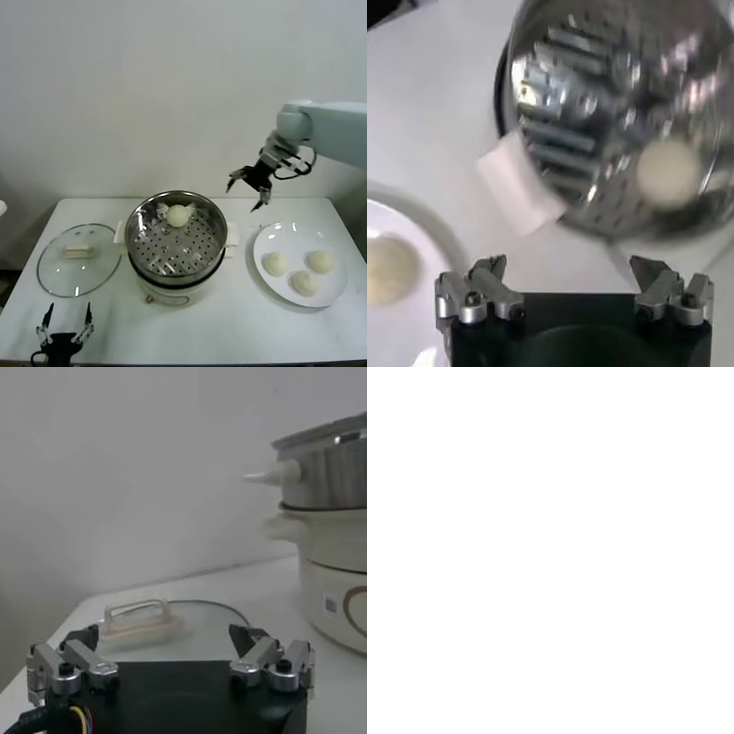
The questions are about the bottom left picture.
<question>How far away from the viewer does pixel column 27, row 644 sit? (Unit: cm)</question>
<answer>79 cm.</answer>
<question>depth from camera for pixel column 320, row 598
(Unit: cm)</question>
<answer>36 cm.</answer>
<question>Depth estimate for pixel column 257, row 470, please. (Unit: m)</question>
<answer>0.68 m.</answer>
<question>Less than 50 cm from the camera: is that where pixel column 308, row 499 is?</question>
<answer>Yes.</answer>
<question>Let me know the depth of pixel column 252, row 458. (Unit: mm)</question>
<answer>677 mm.</answer>
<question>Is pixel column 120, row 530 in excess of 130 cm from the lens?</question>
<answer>No.</answer>
